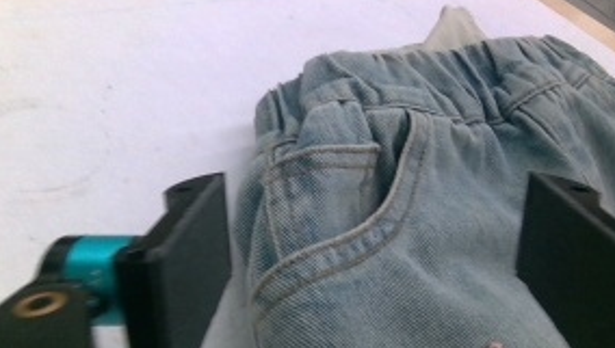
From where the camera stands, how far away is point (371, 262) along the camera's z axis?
15.1cm

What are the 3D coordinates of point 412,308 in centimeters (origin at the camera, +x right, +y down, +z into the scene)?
(3.3, 4.2, 14.4)

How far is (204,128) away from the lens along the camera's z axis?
0.224 m

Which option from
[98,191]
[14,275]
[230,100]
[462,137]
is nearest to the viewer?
[14,275]

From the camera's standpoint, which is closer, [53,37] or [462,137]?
[462,137]

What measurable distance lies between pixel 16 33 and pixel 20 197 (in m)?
0.109

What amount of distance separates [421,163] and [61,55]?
0.592 feet

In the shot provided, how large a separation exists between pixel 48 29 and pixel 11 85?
0.048 m

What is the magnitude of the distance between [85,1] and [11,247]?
0.168m

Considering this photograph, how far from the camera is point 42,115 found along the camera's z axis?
0.206m

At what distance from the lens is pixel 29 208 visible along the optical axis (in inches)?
6.83

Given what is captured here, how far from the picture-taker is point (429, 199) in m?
0.181

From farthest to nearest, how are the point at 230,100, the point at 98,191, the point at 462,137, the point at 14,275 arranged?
1. the point at 230,100
2. the point at 462,137
3. the point at 98,191
4. the point at 14,275

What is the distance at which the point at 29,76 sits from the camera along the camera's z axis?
0.725 ft

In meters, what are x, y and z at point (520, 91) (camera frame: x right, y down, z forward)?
(0.109, -0.042, 0.235)

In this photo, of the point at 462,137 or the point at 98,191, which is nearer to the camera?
the point at 98,191

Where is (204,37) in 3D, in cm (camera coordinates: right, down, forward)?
(-5.8, -7.8, 27.7)

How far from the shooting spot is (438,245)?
17.0cm

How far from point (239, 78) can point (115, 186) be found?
3.82 inches

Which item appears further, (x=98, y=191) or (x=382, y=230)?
(x=98, y=191)

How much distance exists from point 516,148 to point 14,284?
214 millimetres

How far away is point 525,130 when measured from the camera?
0.736ft

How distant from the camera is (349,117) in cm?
18.8
